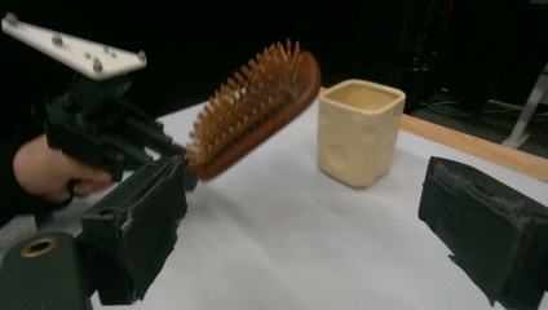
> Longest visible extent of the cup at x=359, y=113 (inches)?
5.3
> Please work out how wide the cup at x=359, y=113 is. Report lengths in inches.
3.7
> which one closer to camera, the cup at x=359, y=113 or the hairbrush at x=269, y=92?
hairbrush
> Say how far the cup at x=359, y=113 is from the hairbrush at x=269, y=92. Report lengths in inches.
5.4
